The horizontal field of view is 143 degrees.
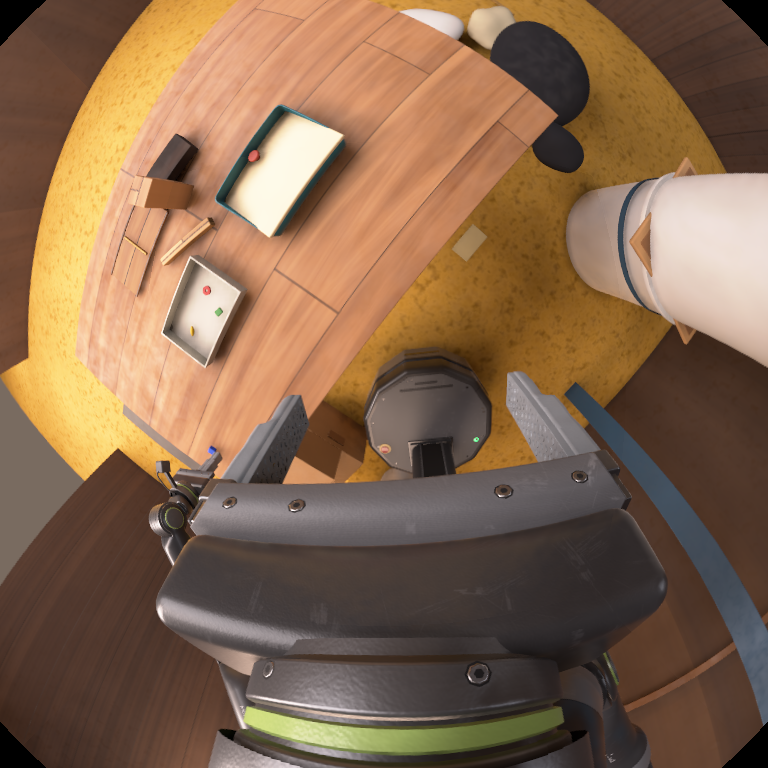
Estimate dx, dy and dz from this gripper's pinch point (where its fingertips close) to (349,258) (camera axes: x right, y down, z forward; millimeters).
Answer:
(-68, -215, 313)

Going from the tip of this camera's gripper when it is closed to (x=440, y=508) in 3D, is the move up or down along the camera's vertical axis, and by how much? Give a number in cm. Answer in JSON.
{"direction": "down", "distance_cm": 1.9}

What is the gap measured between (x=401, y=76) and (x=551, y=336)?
1222 mm

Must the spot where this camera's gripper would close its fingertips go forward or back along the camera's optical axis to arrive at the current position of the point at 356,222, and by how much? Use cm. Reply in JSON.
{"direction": "forward", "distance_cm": 28.6}

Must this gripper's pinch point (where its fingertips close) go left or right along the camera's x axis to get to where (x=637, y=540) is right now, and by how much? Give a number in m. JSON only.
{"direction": "right", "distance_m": 0.041}

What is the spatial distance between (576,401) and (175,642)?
8.623 feet

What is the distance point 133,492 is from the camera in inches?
63.87

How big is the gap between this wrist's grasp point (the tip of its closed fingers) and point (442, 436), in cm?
107.7

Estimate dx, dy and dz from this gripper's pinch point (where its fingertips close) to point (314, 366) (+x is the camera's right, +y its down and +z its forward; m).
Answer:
(-0.140, -0.041, 0.398)

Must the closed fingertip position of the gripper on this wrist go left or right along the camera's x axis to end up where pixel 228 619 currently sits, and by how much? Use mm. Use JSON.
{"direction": "left", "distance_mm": 41}

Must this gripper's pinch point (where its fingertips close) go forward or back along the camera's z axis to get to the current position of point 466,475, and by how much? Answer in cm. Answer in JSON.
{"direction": "back", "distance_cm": 9.0}

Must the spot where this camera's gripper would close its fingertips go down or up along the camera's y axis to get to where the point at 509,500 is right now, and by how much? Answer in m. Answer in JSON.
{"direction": "down", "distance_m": 0.018}

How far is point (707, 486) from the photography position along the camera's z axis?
659mm

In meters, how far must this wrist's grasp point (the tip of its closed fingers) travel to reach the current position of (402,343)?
1.167

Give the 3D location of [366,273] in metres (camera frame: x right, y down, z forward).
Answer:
(-0.029, -0.182, 0.486)

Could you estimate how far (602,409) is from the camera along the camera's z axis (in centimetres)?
109.8

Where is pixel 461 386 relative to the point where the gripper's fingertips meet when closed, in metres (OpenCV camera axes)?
(0.272, 0.001, 0.938)

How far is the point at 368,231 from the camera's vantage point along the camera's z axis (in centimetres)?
45.5

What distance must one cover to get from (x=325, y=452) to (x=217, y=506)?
1145 mm

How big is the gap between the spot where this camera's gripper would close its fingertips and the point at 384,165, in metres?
0.432
